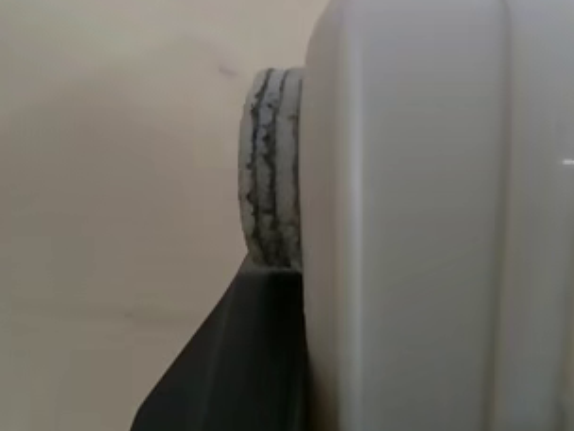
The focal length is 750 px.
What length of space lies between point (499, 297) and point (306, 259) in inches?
0.65

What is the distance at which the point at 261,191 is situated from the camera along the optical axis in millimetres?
75

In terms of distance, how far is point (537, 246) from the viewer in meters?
0.058

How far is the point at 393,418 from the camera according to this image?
0.204 feet

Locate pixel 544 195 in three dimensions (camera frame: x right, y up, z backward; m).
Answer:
(0.021, 0.002, -0.058)

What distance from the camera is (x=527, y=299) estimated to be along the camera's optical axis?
0.059 m

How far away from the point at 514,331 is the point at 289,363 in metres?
0.019

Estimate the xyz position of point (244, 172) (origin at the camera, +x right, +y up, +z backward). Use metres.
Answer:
(-0.004, 0.004, -0.077)

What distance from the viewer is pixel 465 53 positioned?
61 mm

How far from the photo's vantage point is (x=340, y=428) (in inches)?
2.50

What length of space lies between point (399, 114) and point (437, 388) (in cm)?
2.3

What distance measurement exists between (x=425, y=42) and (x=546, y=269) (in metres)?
0.021

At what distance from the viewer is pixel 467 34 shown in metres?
0.061

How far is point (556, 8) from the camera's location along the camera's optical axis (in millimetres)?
62

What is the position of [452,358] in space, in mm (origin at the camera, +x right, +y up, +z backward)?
(14, -12, -60)

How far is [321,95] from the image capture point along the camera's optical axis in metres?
0.063
